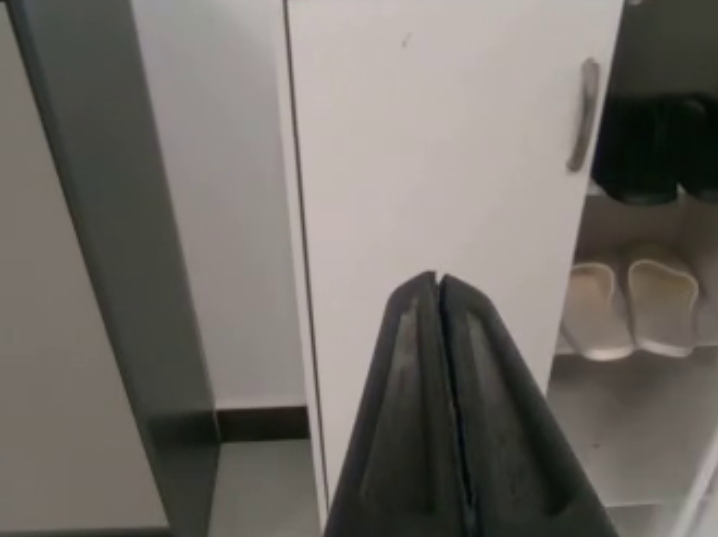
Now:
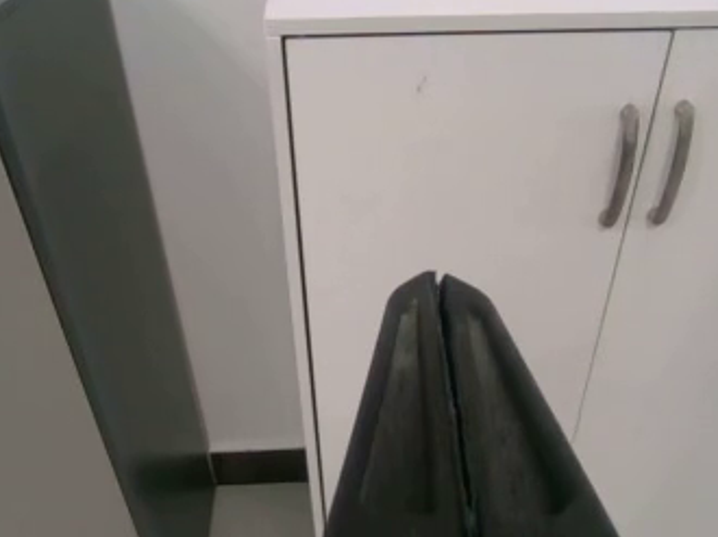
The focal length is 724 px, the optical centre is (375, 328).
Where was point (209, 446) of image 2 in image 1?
[215, 404]
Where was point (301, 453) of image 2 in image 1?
[303, 410]
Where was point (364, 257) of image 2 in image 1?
[357, 200]
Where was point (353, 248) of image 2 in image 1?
[347, 192]
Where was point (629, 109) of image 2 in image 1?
[590, 63]
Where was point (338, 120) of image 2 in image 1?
[333, 73]
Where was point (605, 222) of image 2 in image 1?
[572, 168]
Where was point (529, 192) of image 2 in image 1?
[503, 140]
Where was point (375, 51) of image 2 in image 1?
[364, 10]
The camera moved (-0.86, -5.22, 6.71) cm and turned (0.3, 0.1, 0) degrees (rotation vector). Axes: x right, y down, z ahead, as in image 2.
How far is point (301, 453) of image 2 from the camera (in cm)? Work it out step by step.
In image 1: (303, 410)
Lens distortion: small
With the camera's turn undone = (303, 410) rotated by (-0.3, -0.1, 0) degrees = (302, 414)
Parallax in y = 414 - 453 = -39 px
Pixels from centre = 414 - 328 = 86 px
Depth = (focal length * move down - pixels from centre * move ahead) / parallax = (724 * (-5.22) - 86 * 6.71) / (-39) = (-3779.28 - 577.06) / (-39) = -4356.34 / (-39) = 111.7 cm
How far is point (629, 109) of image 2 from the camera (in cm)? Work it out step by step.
In image 1: (590, 63)
Lens distortion: small
With the camera's turn undone = (590, 63) rotated by (-0.3, -0.1, 0) degrees = (588, 67)
Parallax in y = 67 - 109 = -42 px
Pixels from centre = 67 - 328 = -261 px
Depth = (focal length * move down - pixels from centre * move ahead) / parallax = (724 * (-5.22) - (-261) * 6.71) / (-42) = (-3779.28 - (-1751.31)) / (-42) = -2027.97 / (-42) = 48.3 cm
